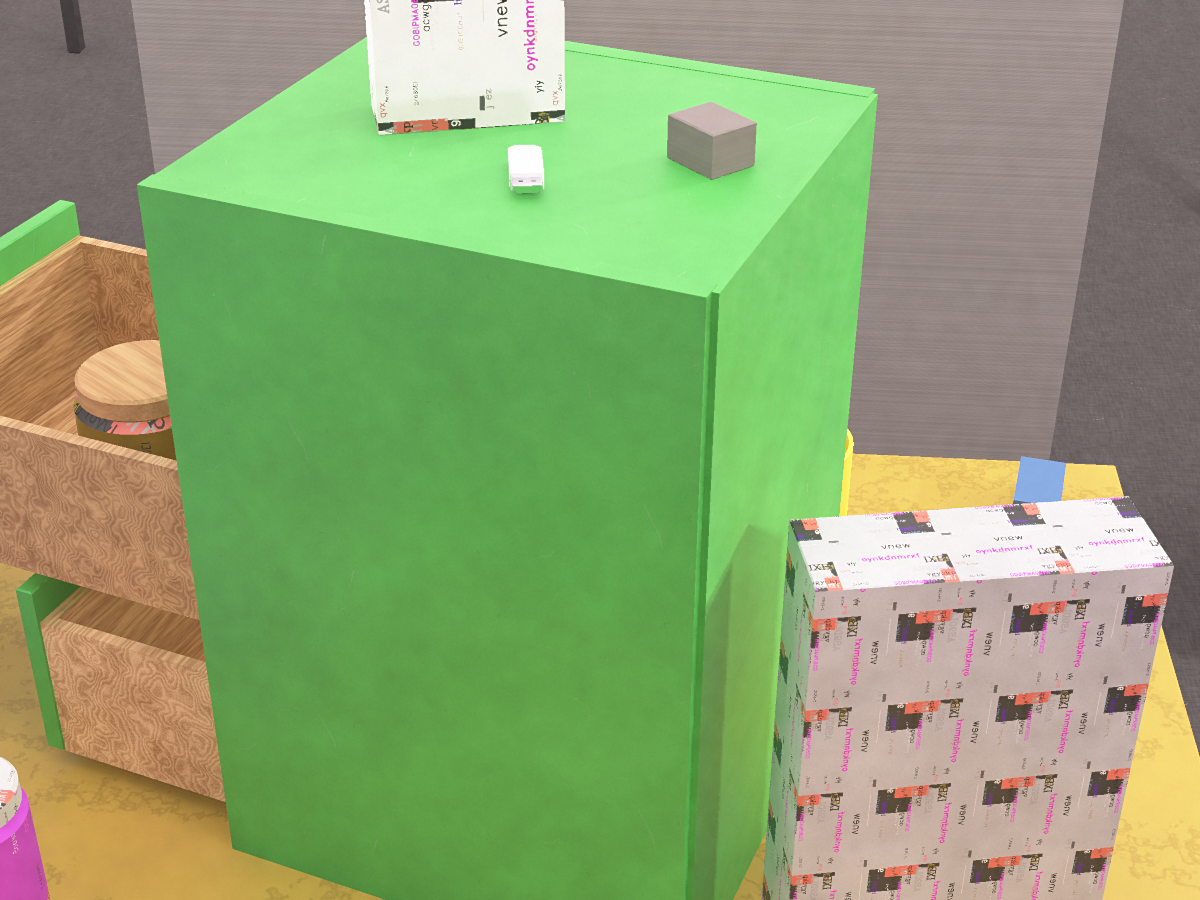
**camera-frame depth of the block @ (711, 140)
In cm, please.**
I'd estimate 87.8 cm.

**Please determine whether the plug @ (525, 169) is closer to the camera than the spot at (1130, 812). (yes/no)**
Yes.

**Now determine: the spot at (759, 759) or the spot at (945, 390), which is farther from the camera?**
The farther one is the spot at (945, 390).

